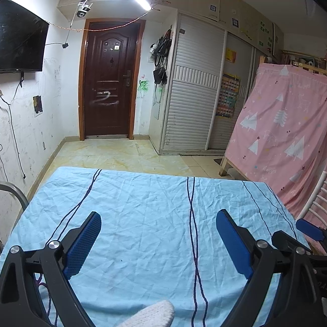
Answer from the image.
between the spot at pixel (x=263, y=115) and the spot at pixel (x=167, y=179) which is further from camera spot at pixel (x=263, y=115)
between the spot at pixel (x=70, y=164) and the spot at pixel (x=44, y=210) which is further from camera spot at pixel (x=70, y=164)
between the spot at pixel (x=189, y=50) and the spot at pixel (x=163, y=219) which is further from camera spot at pixel (x=189, y=50)
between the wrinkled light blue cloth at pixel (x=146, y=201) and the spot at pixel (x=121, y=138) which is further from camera spot at pixel (x=121, y=138)
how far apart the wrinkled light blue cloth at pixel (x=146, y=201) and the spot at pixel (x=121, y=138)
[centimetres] 242.8
